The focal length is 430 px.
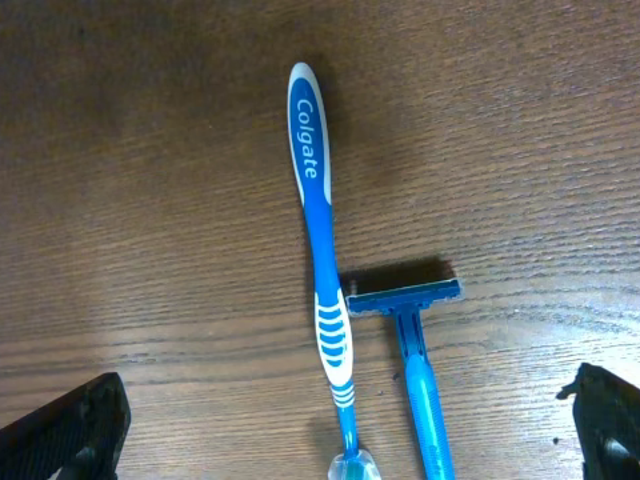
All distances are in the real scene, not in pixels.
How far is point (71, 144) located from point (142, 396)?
114mm

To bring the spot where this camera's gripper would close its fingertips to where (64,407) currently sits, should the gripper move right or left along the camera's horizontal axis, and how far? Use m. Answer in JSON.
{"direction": "left", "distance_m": 0.047}

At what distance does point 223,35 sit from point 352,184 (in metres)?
0.07

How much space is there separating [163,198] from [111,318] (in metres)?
0.06

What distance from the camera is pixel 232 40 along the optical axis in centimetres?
15.4

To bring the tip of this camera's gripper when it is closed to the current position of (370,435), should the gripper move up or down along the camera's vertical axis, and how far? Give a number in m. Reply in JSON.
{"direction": "down", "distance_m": 0.048}

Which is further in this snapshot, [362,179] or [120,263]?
[120,263]

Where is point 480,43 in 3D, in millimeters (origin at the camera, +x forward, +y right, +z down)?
(139, 53, -65)

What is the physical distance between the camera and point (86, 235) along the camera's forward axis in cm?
18.4

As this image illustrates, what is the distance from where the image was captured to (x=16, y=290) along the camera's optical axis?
0.20m

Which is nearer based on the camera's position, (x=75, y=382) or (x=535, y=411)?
(x=535, y=411)

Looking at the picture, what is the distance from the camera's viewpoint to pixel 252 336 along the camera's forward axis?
0.594 ft

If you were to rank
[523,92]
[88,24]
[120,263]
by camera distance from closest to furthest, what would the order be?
1. [523,92]
2. [88,24]
3. [120,263]

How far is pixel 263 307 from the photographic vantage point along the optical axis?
177 mm

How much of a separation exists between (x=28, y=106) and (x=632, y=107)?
0.22m

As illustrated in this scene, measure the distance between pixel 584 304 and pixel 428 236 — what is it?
62 mm

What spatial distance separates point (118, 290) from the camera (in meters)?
0.19

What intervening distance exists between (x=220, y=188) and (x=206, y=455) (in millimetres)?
124

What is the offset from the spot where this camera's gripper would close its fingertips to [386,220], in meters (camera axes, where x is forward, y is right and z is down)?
(0.064, 0.022, -0.042)

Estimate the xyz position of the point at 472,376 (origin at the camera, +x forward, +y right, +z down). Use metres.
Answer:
(0.168, 0.060, 0.054)

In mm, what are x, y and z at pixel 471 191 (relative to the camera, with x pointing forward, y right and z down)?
(151, 54, -17)

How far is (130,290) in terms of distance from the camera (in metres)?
0.19

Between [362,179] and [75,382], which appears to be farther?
[75,382]

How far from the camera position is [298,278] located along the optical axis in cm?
17.1

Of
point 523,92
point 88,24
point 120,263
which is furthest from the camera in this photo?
point 120,263

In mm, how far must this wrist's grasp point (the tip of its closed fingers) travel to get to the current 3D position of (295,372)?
90

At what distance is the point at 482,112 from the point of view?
14.4 cm
